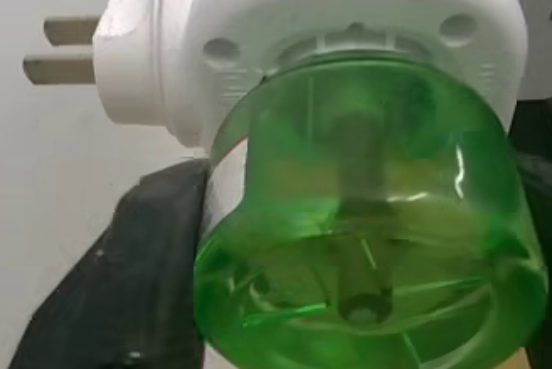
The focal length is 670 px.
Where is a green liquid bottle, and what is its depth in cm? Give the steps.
Pixel: (371, 265)
Edges: (204, 224), (530, 224)
Apparent size = 530 − 204 = 326 px
True size ≈ 3.5 cm
Depth = focal length × true size / apparent size = 670 × 3.5 / 326 = 7.2 cm
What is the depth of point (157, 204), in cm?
7.8
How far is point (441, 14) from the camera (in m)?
0.084
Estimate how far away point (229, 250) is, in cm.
7.1
